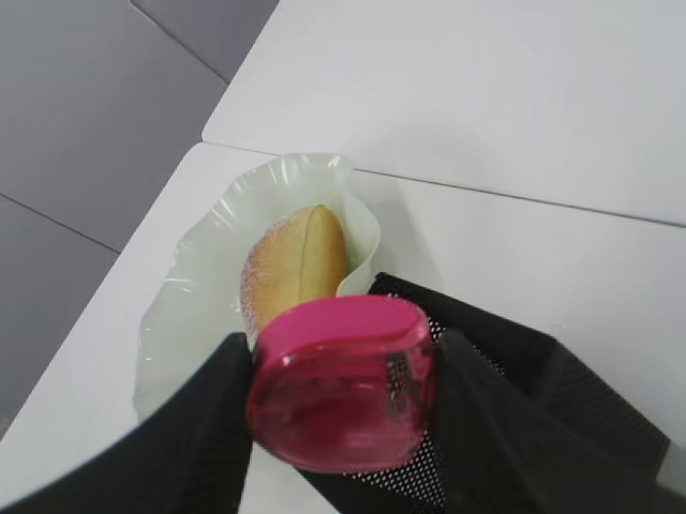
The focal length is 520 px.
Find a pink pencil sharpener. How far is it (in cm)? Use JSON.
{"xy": [341, 383], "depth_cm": 10.4}
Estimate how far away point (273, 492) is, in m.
0.320
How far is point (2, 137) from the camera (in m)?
0.957
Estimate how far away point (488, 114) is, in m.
0.355
